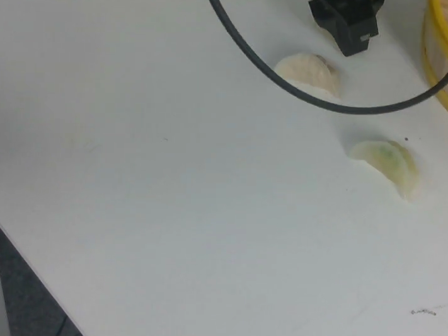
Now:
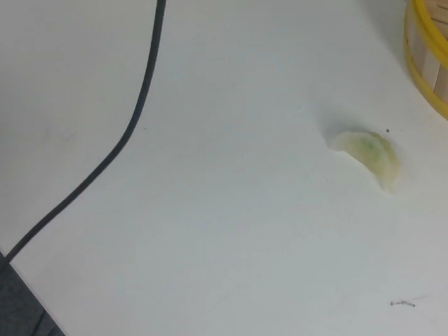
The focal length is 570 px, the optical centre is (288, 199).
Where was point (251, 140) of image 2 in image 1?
[270, 149]
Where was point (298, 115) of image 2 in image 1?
[316, 125]
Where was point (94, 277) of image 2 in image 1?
[116, 286]
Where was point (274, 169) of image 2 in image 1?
[293, 178]
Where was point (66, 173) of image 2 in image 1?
[89, 184]
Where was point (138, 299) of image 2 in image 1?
[160, 307]
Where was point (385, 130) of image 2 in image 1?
[403, 139]
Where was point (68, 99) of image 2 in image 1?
[91, 111]
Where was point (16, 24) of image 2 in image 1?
[39, 38]
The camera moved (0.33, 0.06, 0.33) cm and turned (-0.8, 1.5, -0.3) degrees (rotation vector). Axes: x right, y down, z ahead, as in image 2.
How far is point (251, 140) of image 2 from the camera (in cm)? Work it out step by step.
Same point in image 1: (270, 149)
Lens distortion: small
Without the rotation = (270, 149) rotated by (0.8, -1.5, 0.3) degrees = (255, 141)
Disparity in x = 255 - 251 = 4 px, too small to triangulate
Depth ~ 47.1 cm
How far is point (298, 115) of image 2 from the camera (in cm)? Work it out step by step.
Same point in image 1: (316, 125)
Lens distortion: small
Without the rotation = (316, 125) rotated by (0.8, -1.5, 0.3) degrees = (302, 117)
Disparity in x = 302 - 298 = 4 px, too small to triangulate
Depth ~ 47.7 cm
